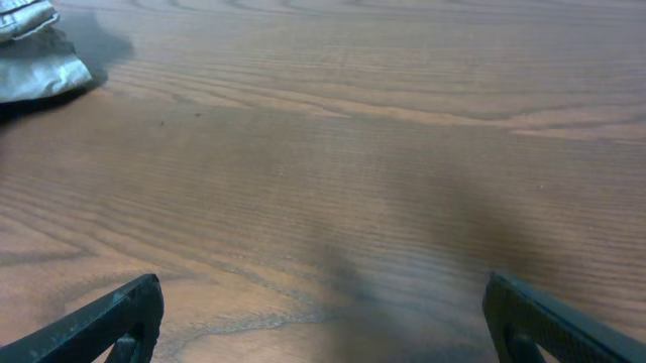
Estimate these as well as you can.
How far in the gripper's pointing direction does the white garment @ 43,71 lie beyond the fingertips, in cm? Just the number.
29.9

